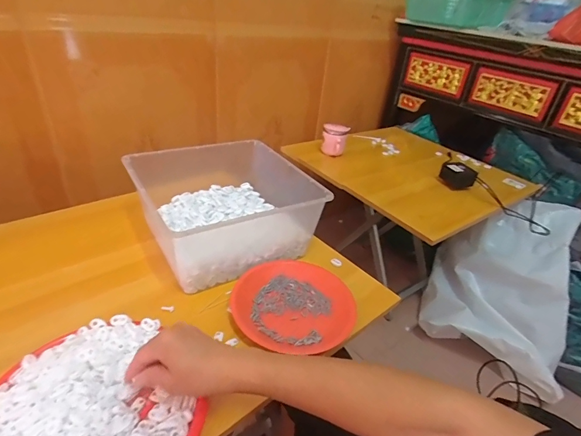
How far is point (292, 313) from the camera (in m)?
0.572
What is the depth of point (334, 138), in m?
1.099
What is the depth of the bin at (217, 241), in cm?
68.5
